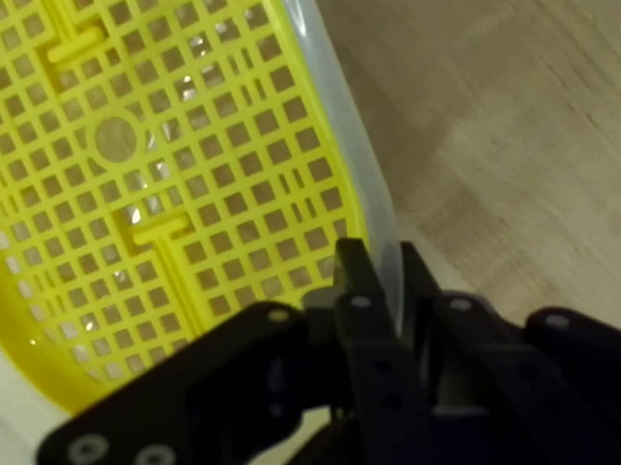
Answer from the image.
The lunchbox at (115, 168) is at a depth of 21 cm.
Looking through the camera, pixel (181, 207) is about 21 cm away.
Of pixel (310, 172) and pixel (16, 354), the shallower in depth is pixel (310, 172).
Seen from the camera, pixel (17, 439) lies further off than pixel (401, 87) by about 5 cm.
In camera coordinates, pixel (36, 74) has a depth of 21 cm.
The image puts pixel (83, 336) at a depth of 24 cm.
